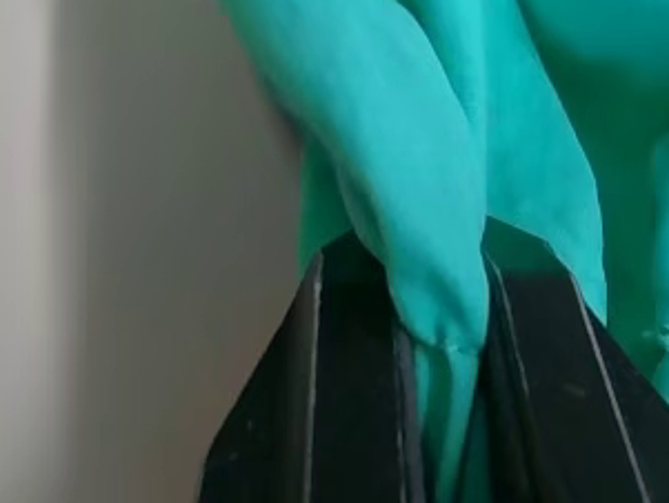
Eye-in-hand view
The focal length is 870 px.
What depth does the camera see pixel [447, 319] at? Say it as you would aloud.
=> Seven centimetres.
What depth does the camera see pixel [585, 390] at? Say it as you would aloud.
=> Six centimetres.
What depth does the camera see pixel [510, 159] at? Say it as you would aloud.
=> Ten centimetres.
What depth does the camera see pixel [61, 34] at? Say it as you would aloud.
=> Twelve centimetres.
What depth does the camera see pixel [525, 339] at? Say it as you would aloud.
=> Seven centimetres.
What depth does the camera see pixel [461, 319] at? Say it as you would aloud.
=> Seven centimetres.
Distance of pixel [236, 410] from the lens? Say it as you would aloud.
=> Six centimetres.
